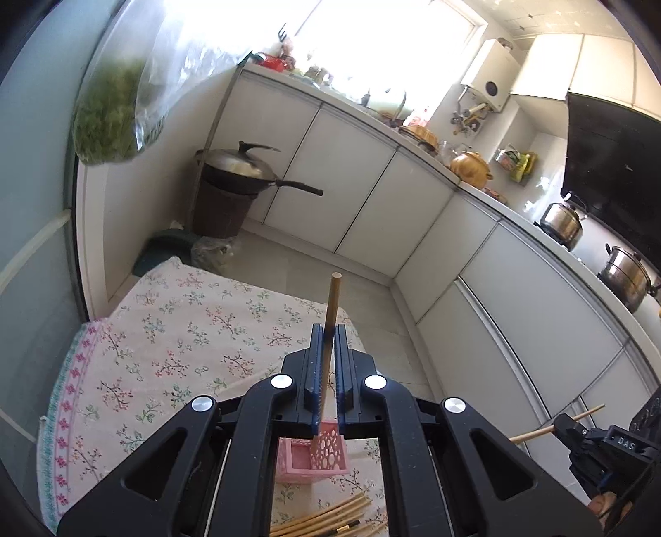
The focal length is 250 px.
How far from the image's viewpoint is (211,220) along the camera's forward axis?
89.8 centimetres

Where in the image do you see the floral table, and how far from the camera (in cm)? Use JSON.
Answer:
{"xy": [173, 330], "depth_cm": 36.1}

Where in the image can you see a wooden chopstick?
[331,308]

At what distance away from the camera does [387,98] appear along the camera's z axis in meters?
1.216

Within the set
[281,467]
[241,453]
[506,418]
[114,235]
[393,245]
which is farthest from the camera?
[393,245]

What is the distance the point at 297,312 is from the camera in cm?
55.1

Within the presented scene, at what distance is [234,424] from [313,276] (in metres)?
1.176

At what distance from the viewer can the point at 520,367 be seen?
599 millimetres

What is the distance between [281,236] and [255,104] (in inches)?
26.11

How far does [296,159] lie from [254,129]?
0.765 feet

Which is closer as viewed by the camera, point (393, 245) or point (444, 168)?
point (444, 168)

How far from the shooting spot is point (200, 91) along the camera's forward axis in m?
0.596

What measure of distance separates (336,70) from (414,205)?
104.3 cm

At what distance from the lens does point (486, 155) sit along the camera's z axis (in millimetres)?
1364

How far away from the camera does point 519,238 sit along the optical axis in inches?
29.76

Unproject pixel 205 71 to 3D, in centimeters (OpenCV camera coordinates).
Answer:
(-11.4, -18.1, 15.8)

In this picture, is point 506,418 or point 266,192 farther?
point 266,192

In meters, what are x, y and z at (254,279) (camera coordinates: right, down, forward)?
(-0.310, 0.037, 1.007)

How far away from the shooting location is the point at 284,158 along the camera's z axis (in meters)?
1.040
